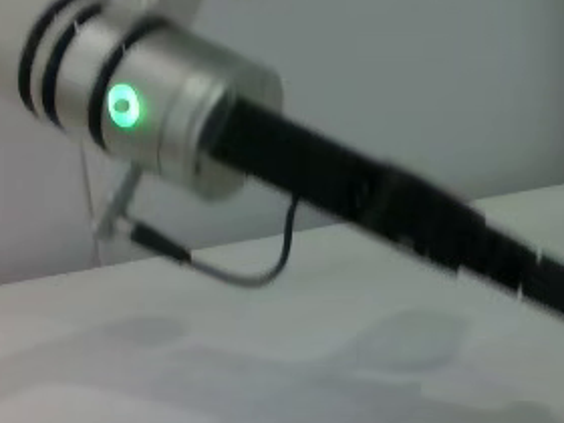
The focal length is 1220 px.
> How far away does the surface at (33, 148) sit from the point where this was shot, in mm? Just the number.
791
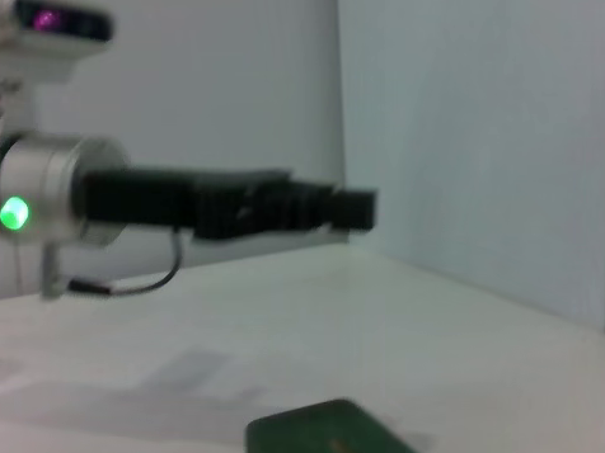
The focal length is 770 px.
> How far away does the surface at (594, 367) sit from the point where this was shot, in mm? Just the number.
559
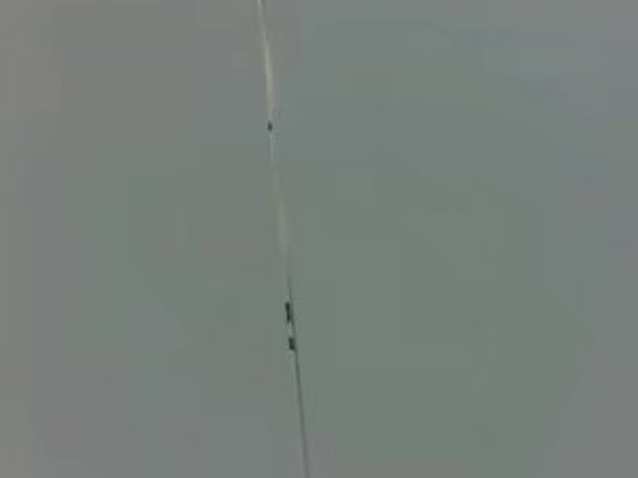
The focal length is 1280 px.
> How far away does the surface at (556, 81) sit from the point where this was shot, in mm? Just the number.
748
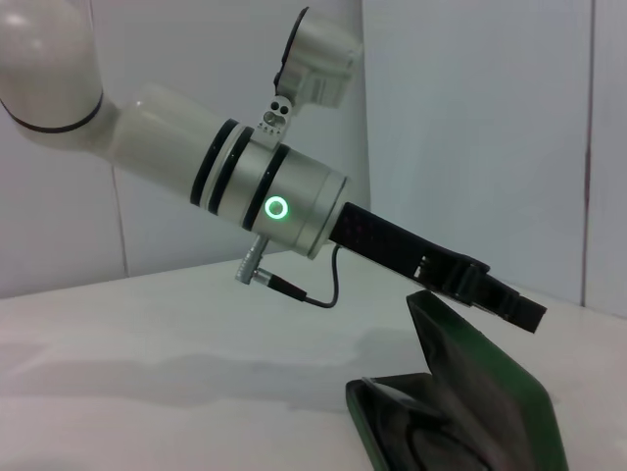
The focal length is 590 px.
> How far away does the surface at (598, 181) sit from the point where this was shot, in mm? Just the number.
558
